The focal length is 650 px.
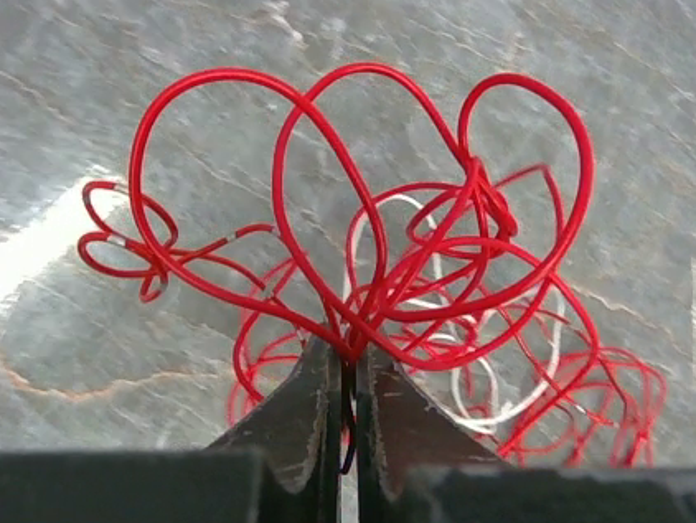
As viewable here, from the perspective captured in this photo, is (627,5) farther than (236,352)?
Yes

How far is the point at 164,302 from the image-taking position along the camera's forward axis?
251 millimetres

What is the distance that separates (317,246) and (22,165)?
4.50 inches

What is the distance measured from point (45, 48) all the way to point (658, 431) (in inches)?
12.94

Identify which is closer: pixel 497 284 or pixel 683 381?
pixel 497 284

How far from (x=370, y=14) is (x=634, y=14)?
0.466 feet

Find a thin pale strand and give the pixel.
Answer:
(507,414)

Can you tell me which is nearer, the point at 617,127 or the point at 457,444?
the point at 457,444

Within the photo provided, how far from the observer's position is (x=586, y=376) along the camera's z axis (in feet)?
1.022

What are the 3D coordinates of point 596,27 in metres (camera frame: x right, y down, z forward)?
(0.121, -0.114, 0.312)

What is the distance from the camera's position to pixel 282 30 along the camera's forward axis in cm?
26.4

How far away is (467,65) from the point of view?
29.0 centimetres

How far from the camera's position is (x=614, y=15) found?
0.315 m

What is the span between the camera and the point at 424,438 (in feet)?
0.272

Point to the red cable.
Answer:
(366, 208)

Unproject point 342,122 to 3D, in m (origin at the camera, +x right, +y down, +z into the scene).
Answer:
(-0.002, -0.058, 0.272)

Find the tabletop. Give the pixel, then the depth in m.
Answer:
[680, 60], 0.328 m

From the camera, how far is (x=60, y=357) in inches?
9.42

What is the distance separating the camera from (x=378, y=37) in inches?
10.88

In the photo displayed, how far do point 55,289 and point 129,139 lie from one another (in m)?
0.062
